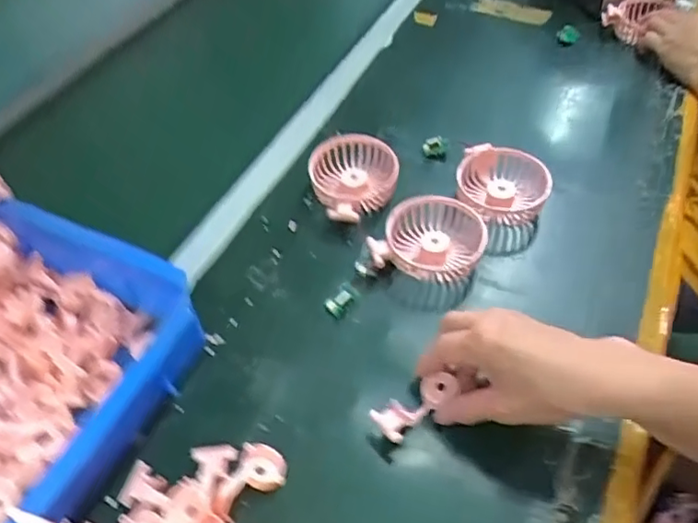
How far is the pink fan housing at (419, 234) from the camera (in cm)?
55.0
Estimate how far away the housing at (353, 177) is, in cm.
59.9
